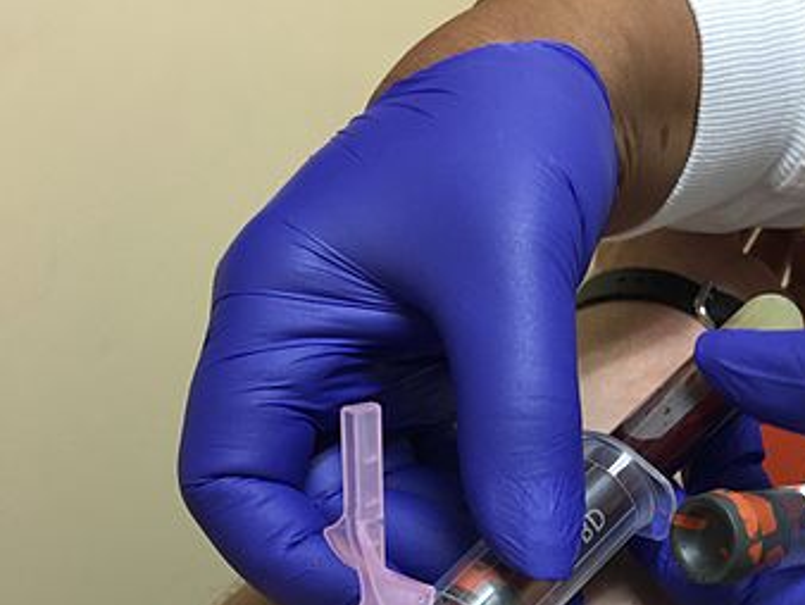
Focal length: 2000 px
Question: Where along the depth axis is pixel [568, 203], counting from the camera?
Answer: ~42.9 centimeters

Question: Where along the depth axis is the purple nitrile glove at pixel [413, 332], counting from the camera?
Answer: ~44.0 centimeters

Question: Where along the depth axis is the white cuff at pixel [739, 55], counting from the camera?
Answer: ~49.3 centimeters

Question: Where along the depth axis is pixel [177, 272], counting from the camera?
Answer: ~67.5 centimeters

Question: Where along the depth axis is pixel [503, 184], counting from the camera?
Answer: ~42.3 centimeters

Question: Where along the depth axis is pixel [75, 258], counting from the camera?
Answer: ~63.9 centimeters

